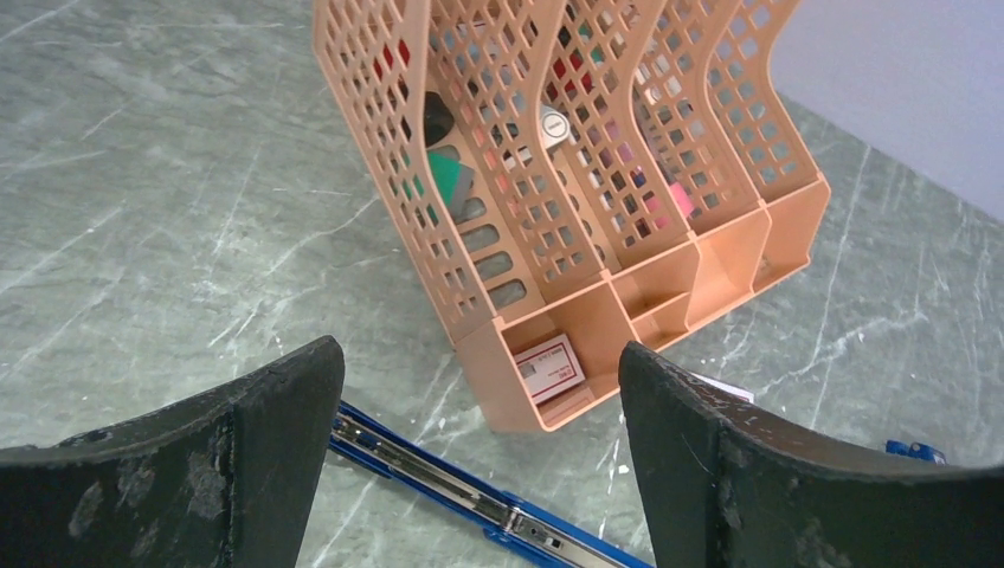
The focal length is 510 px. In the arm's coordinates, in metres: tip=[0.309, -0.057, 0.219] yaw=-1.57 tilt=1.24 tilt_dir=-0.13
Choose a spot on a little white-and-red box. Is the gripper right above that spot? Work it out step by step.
Little white-and-red box: at (548, 366)
Where the gripper would land: (375, 409)
Error right in the picture ~ 0.116 m
Error up in the picture ~ 0.035 m
Picture right, in the arm's axes = (cos(yaw), sin(yaw)) = (cos(-1.57), sin(-1.57)) = (0.001, -1.000)
Picture up, in the arm's axes = (-sin(yaw), cos(yaw)) = (1.000, 0.001)
Move = error right * picture right + error up * picture up = 0.116 * (0.001, -1.000) + 0.035 * (1.000, 0.001) = (0.035, -0.116) m
Target = tip + move = (0.309, -0.057) + (0.035, -0.116) = (0.344, -0.173) m
Distance to move = sqrt(0.035**2 + (-0.116)**2) = 0.121 m
Lined up (within 0.02 m)? 0.121 >= 0.02, so no
